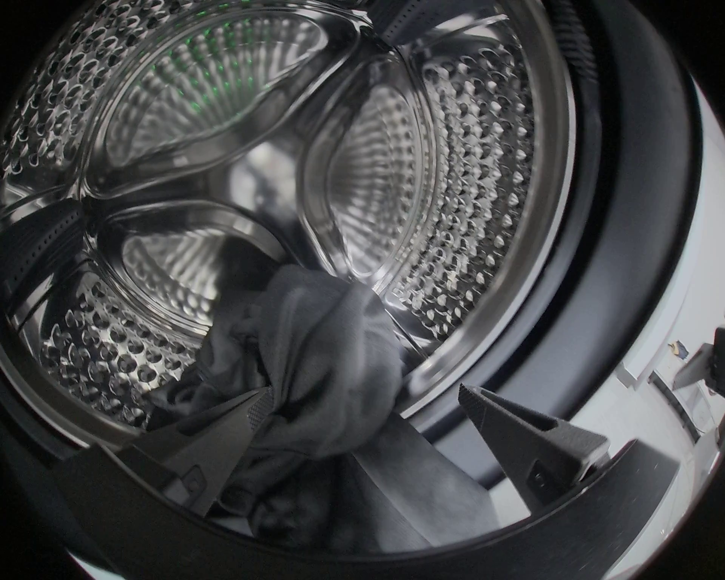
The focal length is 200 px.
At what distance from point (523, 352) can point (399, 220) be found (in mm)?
275

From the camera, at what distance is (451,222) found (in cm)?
25.9

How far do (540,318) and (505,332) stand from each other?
0.99 inches

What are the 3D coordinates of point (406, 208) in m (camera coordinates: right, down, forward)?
(0.077, -0.139, 0.316)

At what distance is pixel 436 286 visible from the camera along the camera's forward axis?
0.893 feet

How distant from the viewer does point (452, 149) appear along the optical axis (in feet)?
0.72

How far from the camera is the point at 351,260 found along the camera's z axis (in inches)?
11.95

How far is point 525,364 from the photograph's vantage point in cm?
9.7

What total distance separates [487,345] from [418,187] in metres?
0.27

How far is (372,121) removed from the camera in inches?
8.32

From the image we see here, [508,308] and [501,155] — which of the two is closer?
[508,308]

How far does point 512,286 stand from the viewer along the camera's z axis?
0.11 m

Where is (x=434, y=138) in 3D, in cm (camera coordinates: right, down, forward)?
(10.8, -22.3, 23.5)

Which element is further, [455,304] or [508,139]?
[455,304]

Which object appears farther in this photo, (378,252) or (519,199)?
(378,252)

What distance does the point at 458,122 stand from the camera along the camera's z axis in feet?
0.61

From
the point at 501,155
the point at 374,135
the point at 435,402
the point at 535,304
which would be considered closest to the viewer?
the point at 535,304

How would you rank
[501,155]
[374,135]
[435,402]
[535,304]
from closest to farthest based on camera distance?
1. [535,304]
2. [435,402]
3. [501,155]
4. [374,135]

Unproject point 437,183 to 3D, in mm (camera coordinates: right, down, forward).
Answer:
(117, -164, 268)

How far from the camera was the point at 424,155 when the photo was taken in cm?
26.4

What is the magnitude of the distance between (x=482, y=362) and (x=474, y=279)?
139 millimetres

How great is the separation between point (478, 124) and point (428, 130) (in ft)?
0.30

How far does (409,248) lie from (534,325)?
0.25 meters
